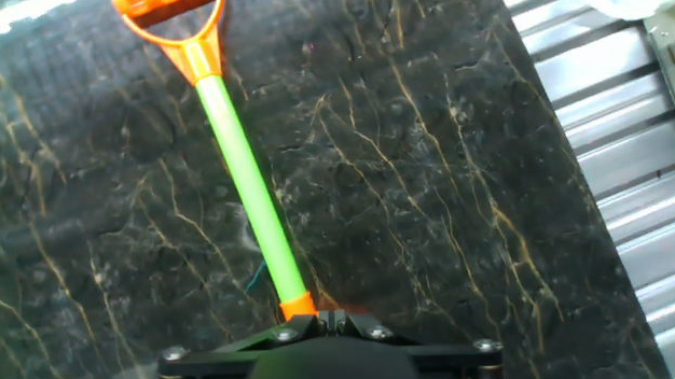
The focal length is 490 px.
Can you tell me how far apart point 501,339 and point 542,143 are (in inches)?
6.05

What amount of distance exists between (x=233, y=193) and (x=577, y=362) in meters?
0.294

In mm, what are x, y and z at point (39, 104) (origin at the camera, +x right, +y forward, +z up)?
(-216, 356, 61)

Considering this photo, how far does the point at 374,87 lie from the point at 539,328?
22.4 centimetres

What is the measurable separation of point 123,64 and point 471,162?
0.880 feet

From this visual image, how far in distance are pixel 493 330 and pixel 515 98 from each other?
0.584 feet

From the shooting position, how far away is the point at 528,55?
1.216 feet

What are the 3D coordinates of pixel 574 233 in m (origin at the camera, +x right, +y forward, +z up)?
(0.182, 0.375, -0.034)

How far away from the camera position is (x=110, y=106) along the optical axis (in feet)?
1.176

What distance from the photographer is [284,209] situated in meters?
0.366

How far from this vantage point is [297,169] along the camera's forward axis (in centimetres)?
36.5

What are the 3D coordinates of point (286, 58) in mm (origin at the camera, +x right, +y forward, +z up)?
(-38, 363, 98)

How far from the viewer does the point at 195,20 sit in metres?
0.359

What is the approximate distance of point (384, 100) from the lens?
0.366m

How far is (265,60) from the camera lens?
362mm

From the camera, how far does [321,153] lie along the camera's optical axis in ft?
1.199

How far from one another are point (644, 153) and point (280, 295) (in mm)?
297

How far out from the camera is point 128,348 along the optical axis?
364 mm
